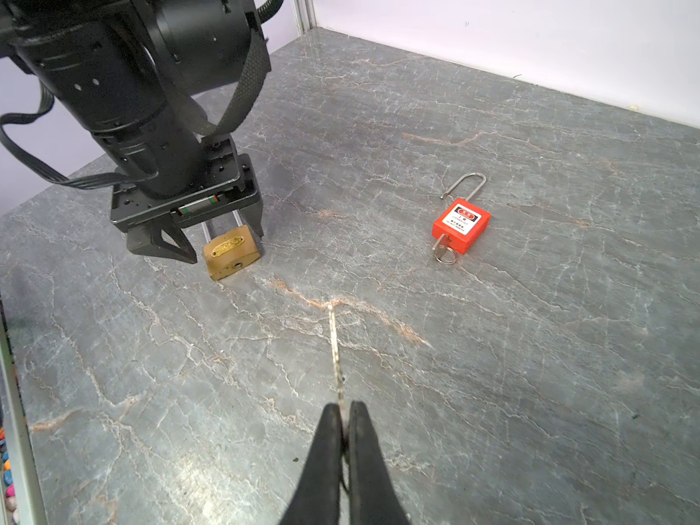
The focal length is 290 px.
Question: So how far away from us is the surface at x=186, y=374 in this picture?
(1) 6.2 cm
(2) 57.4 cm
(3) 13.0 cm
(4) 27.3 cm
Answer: (4)

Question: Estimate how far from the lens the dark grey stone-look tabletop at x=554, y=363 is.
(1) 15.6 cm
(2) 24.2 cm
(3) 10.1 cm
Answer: (2)

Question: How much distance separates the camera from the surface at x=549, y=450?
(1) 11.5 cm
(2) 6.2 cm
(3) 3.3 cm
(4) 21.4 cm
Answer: (4)

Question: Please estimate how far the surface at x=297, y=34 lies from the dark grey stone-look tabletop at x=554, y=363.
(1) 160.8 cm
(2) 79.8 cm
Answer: (2)

